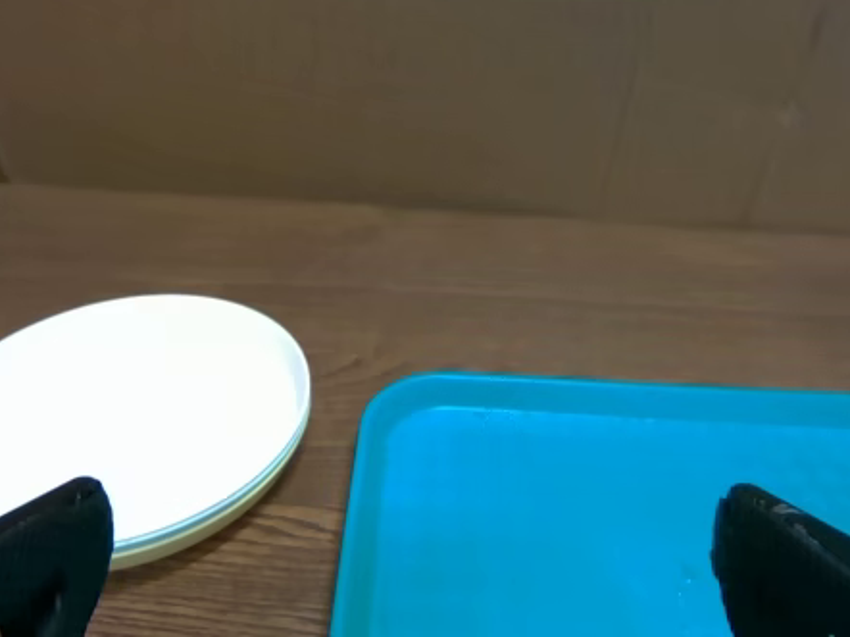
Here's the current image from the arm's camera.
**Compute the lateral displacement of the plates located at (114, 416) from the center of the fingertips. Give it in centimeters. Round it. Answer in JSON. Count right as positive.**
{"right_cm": -16}

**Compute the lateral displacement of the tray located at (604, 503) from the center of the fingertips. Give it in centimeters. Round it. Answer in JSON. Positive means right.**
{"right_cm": 9}

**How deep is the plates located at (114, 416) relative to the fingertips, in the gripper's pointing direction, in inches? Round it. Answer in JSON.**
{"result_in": 8}

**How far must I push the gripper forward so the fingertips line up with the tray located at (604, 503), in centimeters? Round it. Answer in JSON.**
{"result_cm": 16}

